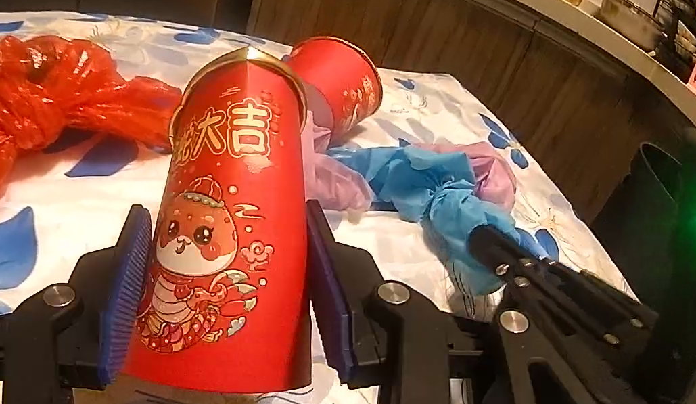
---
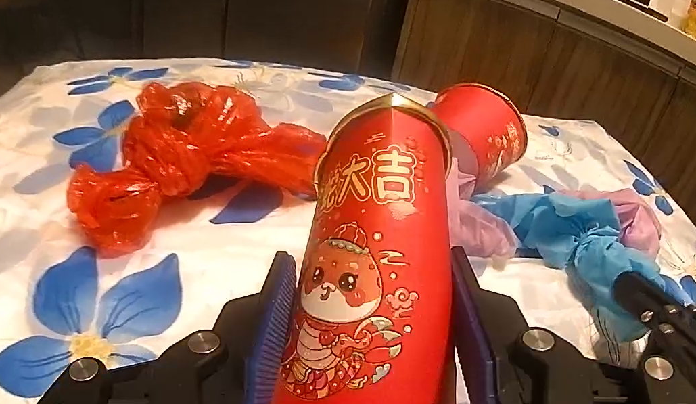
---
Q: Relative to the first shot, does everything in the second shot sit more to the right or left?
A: Right
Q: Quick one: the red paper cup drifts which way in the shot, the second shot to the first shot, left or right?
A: Left
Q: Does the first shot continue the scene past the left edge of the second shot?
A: No
